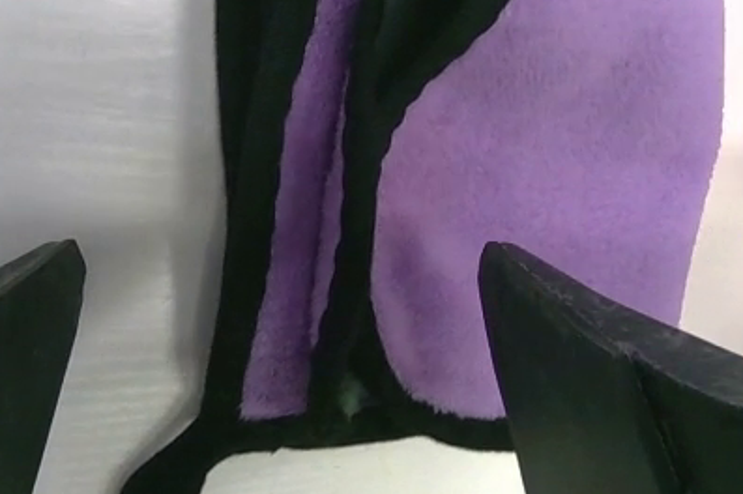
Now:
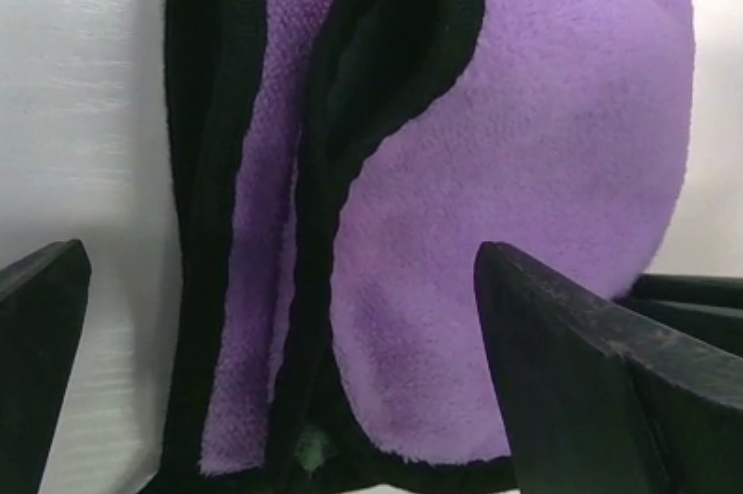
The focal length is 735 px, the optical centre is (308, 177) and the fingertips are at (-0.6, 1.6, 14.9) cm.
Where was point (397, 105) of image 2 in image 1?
[441, 45]
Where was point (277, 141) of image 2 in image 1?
[325, 88]
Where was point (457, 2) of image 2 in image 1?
out of view
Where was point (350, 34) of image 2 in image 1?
out of view
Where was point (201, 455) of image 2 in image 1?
[241, 399]
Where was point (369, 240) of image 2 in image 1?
[410, 194]
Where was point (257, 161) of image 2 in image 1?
[305, 108]
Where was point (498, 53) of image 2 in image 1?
out of view
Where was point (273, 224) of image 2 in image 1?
[318, 173]
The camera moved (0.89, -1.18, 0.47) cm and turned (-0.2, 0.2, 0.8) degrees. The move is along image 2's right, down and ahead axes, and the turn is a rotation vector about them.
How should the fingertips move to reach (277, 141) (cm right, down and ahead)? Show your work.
In image 1: (325, 88)
Lens distortion: small
Without the rotation = (325, 88) rotated by (0.2, -0.2, -0.8) degrees = (321, 85)
Shift in y = 85 - 141 = -56 px
Pixels from centre = 85 - 177 = -92 px
Depth = (focal length * move down - pixels from centre * move ahead) / shift = (735 * (-1.18) - (-92) * 0.47) / (-56) = (-867.3 - (-43.24)) / (-56) = -824.06 / (-56) = 14.7 cm
Right of the camera = (x - centre x) * depth / focal length = (277 - 308) * 14.7 / 735 = -0.6 cm
Down from the camera = (y - centre y) * depth / focal length = (141 - 177) * 14.7 / 735 = -0.7 cm
Offset = (right, down, depth) - fingertips = (-0.6, -0.7, 14.7) - (-0.6, 1.6, 14.9) = (0.0, -2.3, -0.2) cm
Between the fingers? no
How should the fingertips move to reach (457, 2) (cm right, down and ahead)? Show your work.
In image 1: out of view, so can't triangulate
Depth by eye: about 14.4 cm
Right of the camera = (x - centre x) * depth / focal length = (457 - 308) * 14.4 / 735 = 2.9 cm
Down from the camera = (y - centre y) * depth / focal length = (2 - 177) * 14.4 / 735 = -3.4 cm
Offset = (right, down, depth) - fingertips = (2.9, -3.4, 14.4) - (-0.6, 1.6, 14.9) = (3.5, -5.0, -0.5) cm
Between the fingers? no
